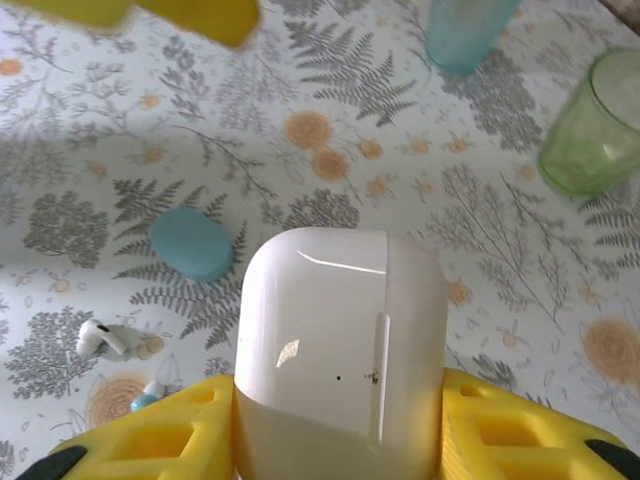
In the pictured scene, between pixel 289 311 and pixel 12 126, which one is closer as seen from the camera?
pixel 289 311

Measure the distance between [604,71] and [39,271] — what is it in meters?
0.436

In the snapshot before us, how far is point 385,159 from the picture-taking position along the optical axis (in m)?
0.347

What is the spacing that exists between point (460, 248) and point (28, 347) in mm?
312

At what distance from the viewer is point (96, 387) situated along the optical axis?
26.3 centimetres

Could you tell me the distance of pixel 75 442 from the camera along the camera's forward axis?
0.067 meters

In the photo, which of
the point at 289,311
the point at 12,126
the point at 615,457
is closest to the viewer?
the point at 615,457

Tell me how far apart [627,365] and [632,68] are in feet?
0.709

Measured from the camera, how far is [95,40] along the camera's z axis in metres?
0.389

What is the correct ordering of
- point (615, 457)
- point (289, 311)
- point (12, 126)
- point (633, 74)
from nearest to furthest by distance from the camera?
point (615, 457) → point (289, 311) → point (633, 74) → point (12, 126)

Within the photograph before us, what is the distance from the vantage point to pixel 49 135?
0.342m

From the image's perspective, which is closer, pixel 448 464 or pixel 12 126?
pixel 448 464

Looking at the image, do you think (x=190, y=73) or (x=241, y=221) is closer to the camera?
(x=241, y=221)

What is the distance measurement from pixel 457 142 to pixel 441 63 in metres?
0.088

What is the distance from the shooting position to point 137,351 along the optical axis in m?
0.273

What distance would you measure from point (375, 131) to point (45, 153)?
276 millimetres

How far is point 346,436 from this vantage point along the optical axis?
0.251ft

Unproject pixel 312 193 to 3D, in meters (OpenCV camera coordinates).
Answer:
(-0.006, -0.037, 0.330)

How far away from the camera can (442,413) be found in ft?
0.272

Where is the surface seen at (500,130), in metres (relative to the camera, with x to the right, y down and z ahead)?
(0.164, -0.100, 0.367)

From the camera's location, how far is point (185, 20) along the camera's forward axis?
0.449 feet

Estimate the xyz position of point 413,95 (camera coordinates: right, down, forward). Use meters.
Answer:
(0.088, -0.135, 0.379)

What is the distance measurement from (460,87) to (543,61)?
102 mm
